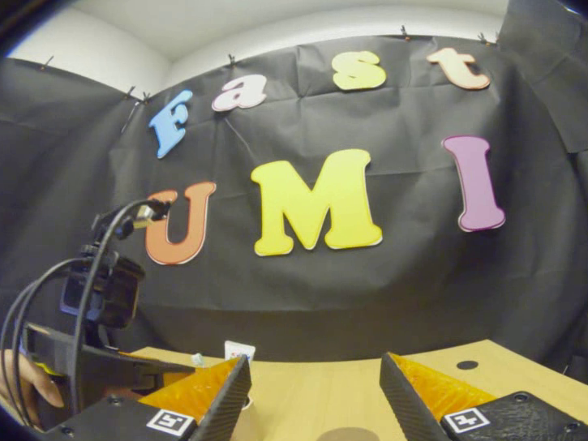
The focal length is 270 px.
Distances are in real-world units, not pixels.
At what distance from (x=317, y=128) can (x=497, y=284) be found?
2.501ft

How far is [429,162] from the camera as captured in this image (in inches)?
24.98

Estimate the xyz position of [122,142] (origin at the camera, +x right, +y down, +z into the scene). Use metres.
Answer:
(-0.935, -0.506, 1.124)

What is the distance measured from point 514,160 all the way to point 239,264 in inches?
35.40

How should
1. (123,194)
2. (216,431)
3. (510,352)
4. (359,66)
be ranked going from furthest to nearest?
(123,194) → (359,66) → (510,352) → (216,431)

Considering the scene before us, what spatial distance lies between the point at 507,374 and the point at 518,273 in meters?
0.316

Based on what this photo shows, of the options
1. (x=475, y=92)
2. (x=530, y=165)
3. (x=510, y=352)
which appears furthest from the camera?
(x=475, y=92)

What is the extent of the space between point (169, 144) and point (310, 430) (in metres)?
1.195

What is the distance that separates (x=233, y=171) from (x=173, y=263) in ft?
1.350

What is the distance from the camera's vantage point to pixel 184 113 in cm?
102.9

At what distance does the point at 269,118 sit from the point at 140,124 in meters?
0.794

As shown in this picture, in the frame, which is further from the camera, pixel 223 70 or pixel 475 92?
pixel 223 70

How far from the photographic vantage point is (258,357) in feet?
2.212

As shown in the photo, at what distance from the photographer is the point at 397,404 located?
3.48 inches

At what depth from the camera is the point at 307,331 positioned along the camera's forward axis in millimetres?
658

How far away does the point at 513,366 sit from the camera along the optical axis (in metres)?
0.329

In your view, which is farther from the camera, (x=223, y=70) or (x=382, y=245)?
(x=223, y=70)

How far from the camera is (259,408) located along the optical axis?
0.382m

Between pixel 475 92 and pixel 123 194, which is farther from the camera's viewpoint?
pixel 123 194

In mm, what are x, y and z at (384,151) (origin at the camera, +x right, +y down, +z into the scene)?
(258, -235, 701)

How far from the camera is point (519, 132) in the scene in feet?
1.735

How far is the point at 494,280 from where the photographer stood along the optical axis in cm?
51.8

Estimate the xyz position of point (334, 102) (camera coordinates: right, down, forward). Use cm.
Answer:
(13.1, -47.4, 81.9)
